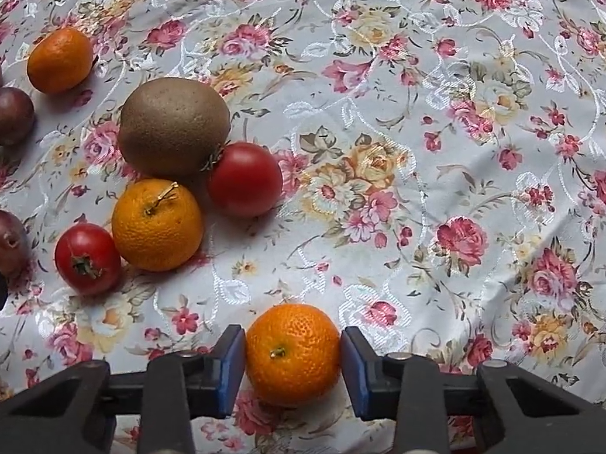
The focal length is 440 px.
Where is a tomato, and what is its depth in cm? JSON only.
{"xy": [247, 182], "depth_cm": 18.5}
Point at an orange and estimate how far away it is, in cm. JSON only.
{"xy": [292, 343], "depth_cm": 13.5}
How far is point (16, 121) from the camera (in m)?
0.206
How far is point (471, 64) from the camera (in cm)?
22.6
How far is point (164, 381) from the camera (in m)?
0.081
